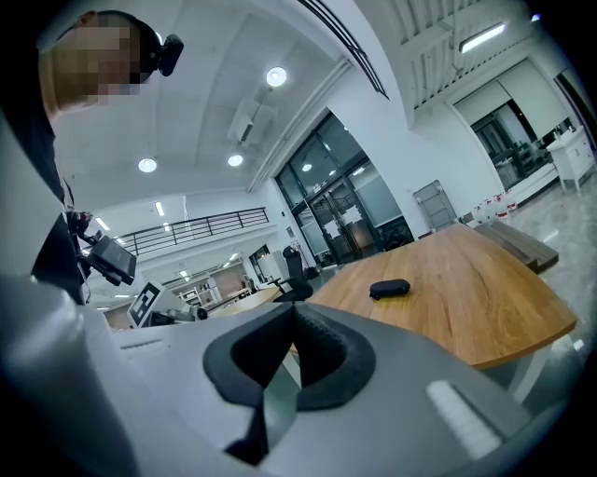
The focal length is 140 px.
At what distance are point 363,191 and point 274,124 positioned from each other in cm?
348.6

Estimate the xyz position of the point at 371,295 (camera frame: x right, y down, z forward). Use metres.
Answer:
(0.299, 0.242, 0.489)

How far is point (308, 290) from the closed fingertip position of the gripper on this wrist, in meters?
1.921

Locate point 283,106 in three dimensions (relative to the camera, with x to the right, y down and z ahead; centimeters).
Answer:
(-36.7, -376.0, 330.5)

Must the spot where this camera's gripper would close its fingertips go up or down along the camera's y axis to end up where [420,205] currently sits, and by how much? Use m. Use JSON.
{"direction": "up", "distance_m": 0.636}

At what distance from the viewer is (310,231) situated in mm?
5053

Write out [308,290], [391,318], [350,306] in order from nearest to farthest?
[391,318] < [350,306] < [308,290]

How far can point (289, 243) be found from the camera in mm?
5443

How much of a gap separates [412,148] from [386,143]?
0.573 m

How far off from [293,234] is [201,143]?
443.4 centimetres

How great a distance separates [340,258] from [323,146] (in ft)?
11.681

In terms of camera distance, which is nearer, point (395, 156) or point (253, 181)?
point (395, 156)

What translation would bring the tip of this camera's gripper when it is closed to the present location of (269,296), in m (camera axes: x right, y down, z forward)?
(-0.287, 0.644, 1.372)

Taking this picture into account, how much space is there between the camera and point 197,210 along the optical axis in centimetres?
448.6

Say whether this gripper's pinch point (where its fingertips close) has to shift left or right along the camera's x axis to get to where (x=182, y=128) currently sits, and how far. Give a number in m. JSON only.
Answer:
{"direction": "left", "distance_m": 3.232}

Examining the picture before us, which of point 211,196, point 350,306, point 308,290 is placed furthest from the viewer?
point 211,196

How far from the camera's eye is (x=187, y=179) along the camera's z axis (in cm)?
427.0

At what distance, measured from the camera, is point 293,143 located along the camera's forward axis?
412.4 centimetres

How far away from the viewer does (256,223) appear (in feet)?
17.841

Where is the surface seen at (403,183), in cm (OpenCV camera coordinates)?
(226.5, -105.7, 245.1)

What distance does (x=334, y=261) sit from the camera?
456.3 centimetres

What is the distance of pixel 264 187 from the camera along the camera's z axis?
5725 mm

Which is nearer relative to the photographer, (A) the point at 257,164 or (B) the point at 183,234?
(B) the point at 183,234

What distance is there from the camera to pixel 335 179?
12.487ft

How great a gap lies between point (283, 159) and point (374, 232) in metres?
3.808

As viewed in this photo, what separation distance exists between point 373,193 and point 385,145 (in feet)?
3.917

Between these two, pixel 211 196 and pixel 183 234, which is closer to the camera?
pixel 183 234
